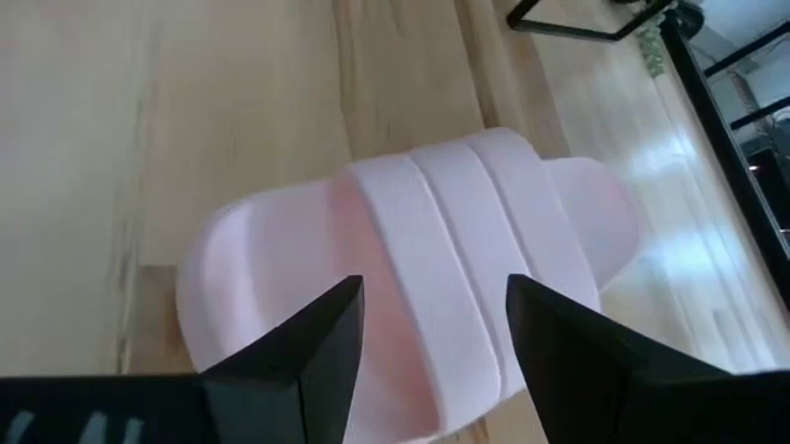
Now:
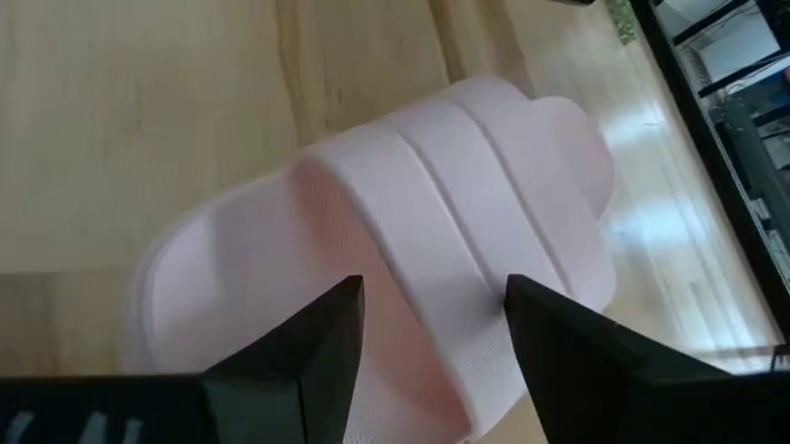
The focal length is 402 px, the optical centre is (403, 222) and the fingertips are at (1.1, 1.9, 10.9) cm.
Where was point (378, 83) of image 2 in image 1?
[419, 116]
